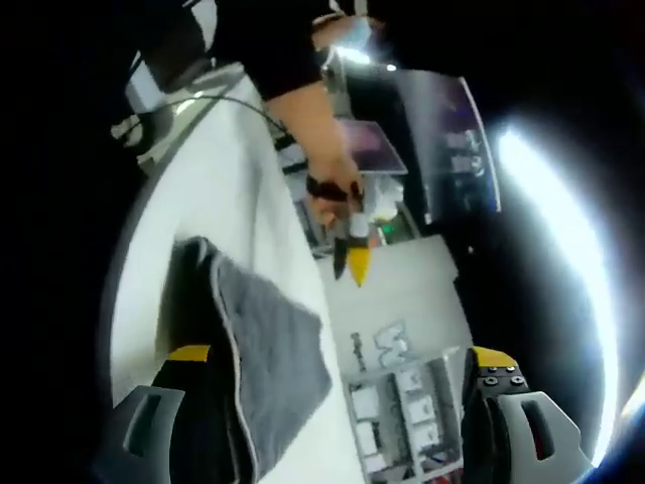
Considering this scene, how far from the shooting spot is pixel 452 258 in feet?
9.745

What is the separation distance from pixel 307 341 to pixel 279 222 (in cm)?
26.7

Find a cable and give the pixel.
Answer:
[223, 97]

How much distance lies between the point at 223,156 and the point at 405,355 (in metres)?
2.914

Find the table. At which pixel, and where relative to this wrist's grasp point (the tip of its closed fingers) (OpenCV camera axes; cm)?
[238,171], offset (-14.7, -16.6, 13.4)

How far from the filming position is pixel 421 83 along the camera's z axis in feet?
1.907

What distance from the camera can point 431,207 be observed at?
65.4 cm

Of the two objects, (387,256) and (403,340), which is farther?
(387,256)

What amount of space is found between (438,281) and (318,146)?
9.985 feet

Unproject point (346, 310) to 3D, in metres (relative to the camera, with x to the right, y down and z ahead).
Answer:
(0.141, 0.785, 2.773)

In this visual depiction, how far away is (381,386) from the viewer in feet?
7.452

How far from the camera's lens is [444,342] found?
8.222 feet

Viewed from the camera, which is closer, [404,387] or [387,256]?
[404,387]

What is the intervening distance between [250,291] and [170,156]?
134 mm

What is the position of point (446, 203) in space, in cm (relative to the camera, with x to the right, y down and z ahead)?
(38.1, -16.4, 65.0)

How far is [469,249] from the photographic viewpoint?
8.269ft

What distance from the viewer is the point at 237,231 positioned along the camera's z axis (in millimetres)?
237

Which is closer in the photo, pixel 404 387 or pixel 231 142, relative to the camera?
pixel 231 142

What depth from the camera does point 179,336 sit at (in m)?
0.103
